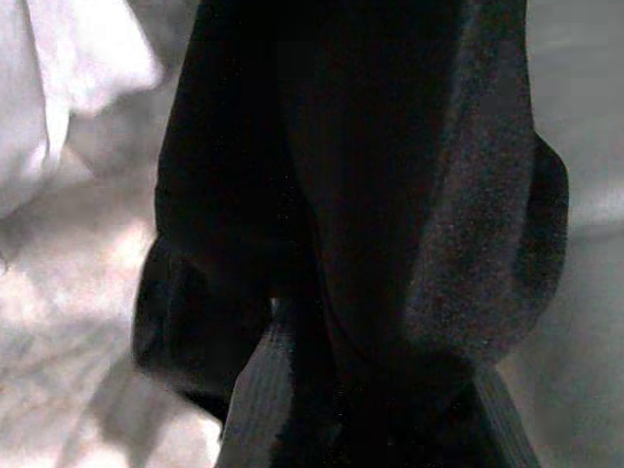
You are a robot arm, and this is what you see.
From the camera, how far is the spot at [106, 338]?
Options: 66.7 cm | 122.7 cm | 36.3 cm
66.7 cm

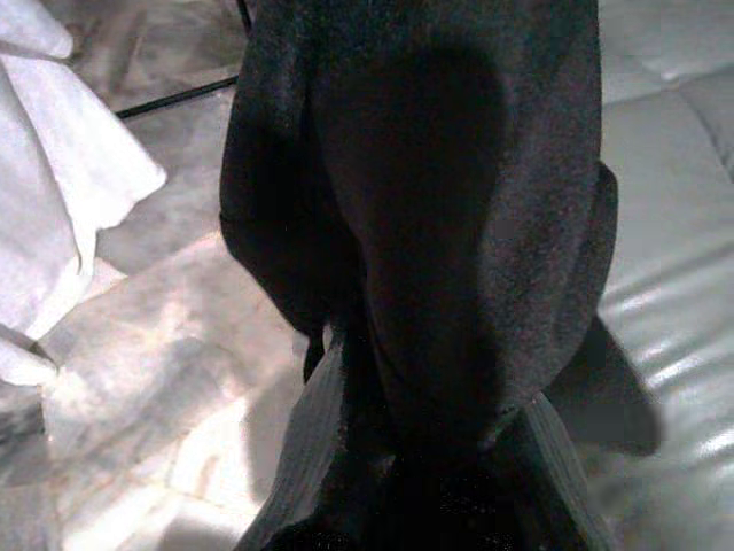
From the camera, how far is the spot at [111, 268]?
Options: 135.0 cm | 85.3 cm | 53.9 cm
85.3 cm

